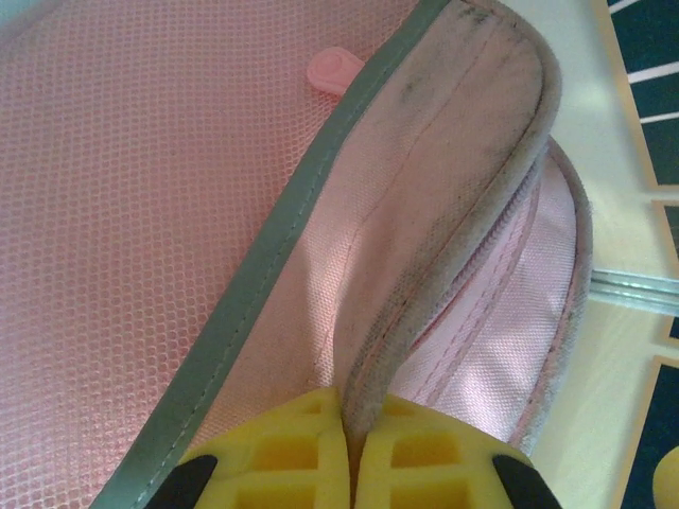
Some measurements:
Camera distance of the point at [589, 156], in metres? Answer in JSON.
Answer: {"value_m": 0.457}
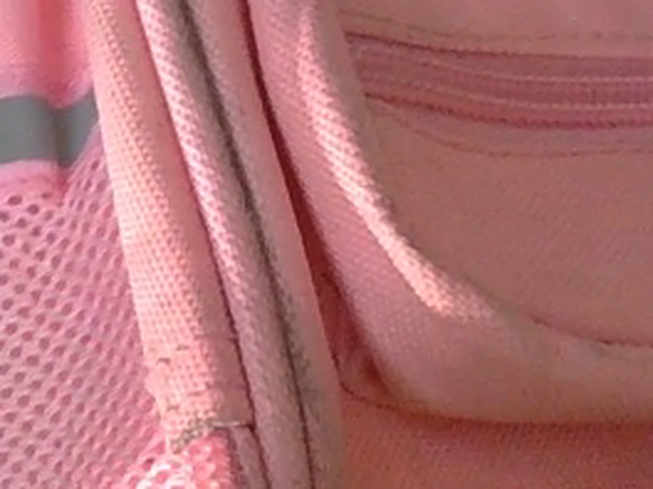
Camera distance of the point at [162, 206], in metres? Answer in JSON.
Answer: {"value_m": 0.087}
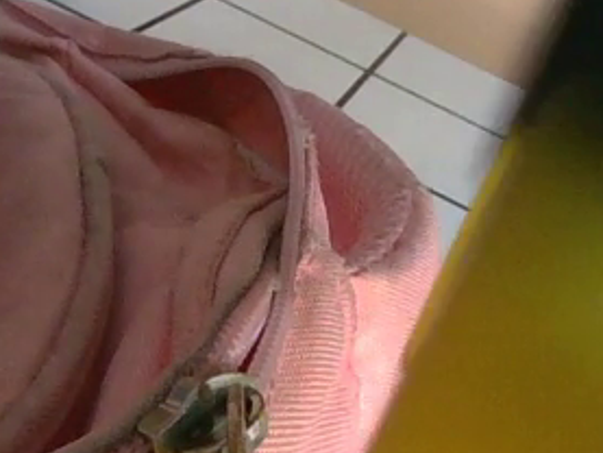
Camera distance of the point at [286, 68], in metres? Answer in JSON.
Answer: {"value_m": 0.449}
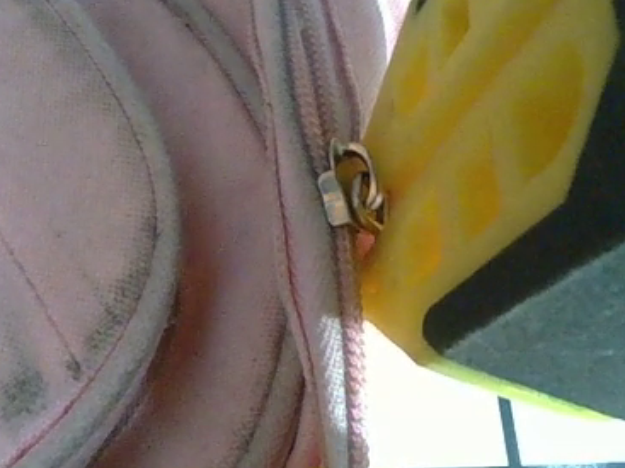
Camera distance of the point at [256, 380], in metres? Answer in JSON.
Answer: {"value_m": 0.109}
